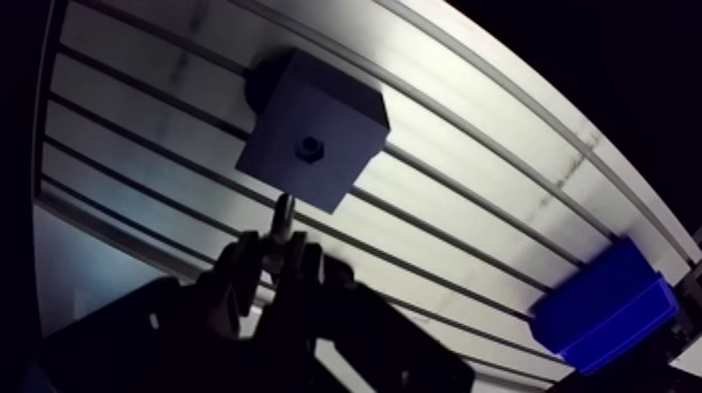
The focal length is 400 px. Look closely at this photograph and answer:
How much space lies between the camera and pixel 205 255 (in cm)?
40.4

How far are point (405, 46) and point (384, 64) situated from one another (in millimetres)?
21

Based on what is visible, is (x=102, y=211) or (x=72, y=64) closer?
(x=72, y=64)

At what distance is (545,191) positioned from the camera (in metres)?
0.350

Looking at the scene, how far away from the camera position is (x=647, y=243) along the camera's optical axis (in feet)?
1.277

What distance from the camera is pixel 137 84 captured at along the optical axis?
0.293 m

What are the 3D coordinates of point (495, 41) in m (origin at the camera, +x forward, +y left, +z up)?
(0.272, -0.114, 0.127)

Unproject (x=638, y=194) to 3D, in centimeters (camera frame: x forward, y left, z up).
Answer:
(35.0, -31.6, 1.3)

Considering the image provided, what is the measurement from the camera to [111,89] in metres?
0.290

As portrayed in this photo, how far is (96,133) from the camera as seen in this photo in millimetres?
313

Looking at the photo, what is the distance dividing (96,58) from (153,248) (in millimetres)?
208

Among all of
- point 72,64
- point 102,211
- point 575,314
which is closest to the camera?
point 72,64

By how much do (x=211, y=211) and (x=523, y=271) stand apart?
1.091 ft

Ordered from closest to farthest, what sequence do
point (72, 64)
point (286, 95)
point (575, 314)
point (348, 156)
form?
point (286, 95) → point (348, 156) → point (72, 64) → point (575, 314)

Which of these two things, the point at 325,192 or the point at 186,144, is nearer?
the point at 325,192

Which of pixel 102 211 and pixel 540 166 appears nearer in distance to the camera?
pixel 540 166

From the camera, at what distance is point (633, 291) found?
0.340 m

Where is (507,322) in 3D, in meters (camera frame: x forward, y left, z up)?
(0.460, -0.201, -0.144)

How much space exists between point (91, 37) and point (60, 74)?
0.053 m

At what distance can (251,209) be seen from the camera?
0.362 m

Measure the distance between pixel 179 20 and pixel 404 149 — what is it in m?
0.210

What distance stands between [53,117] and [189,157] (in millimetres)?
152

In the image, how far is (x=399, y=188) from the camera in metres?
0.349
